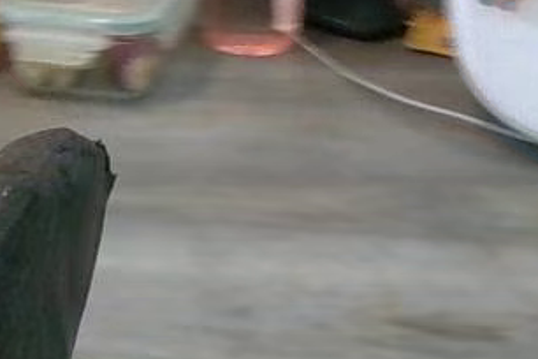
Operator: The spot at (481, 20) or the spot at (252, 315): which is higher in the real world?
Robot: spot at (481, 20)
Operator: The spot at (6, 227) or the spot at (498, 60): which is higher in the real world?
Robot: spot at (6, 227)
